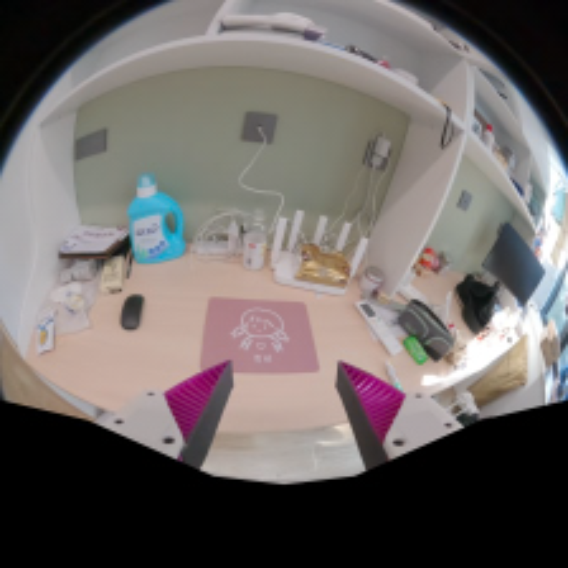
Which is at a greater distance from the camera, the keyboard or the small dark mouse?
keyboard
Out of the pink mouse mat and the yellow packet, which is closer in?
pink mouse mat
Which object, the blue bottle or the light desk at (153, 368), has more distance to the camera?
blue bottle
